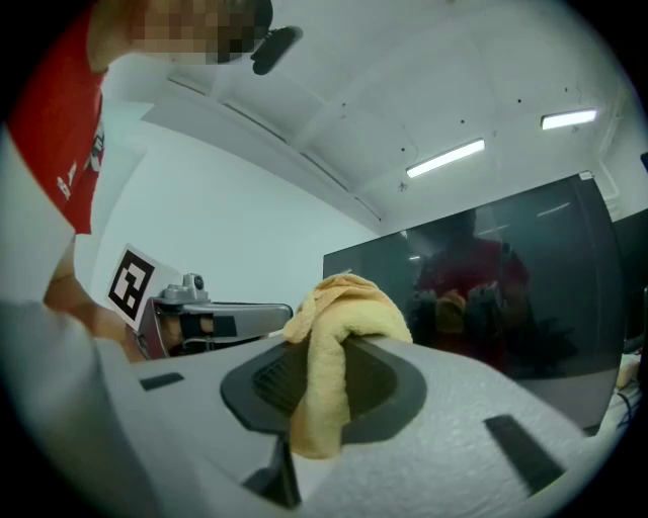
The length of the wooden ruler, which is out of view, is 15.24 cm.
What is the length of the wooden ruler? The wooden ruler is 15.24 cm long.
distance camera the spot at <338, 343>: The photo places the spot at <338, 343> at a depth of 0.09 m.
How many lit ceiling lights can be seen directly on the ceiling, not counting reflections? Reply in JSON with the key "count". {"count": 2}
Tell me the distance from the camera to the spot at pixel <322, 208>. From the look of it, the spot at pixel <322, 208> is 2.26 m from the camera.
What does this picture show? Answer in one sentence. A fisheye view from a gripper holding a yellow cloth, with a person in a red shirt on the left, a large dark screen on the right and a white room around them.
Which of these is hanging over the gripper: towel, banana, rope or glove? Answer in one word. Towel
